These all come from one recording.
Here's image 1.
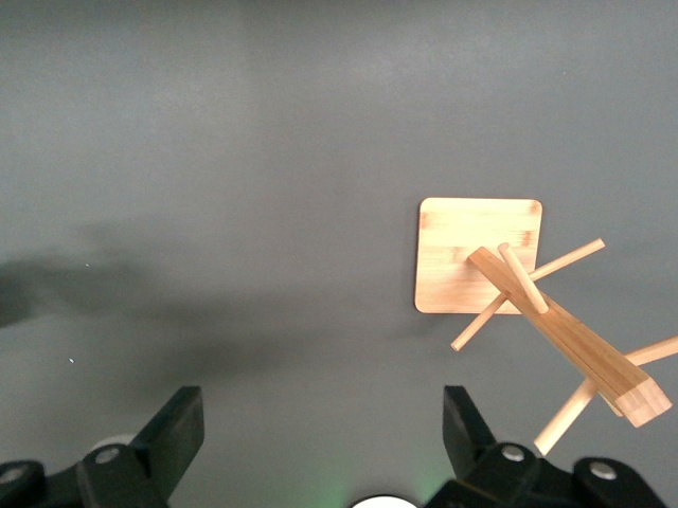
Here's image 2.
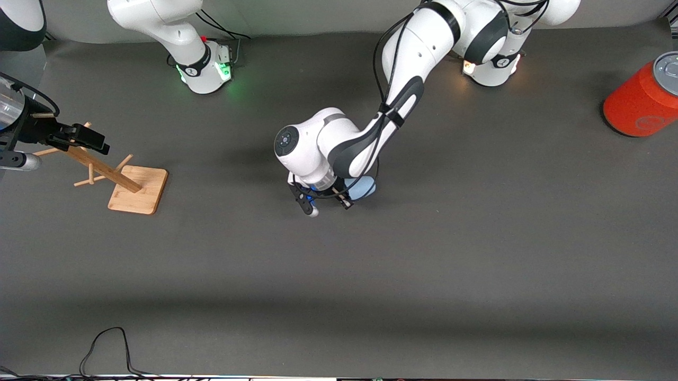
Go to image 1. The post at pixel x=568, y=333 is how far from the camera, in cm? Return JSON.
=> {"estimate_cm": 30.6}
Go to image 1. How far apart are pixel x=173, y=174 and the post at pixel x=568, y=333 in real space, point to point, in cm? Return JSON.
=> {"estimate_cm": 49.2}
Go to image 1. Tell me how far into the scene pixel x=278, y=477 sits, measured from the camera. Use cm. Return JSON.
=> {"estimate_cm": 65.7}
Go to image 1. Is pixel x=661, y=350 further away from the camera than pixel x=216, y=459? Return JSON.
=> {"estimate": false}
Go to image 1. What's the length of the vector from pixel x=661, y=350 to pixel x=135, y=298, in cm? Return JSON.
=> {"estimate_cm": 60.1}
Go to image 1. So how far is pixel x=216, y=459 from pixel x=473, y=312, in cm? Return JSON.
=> {"estimate_cm": 46.3}
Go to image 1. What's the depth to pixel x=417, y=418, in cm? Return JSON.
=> {"estimate_cm": 62.6}
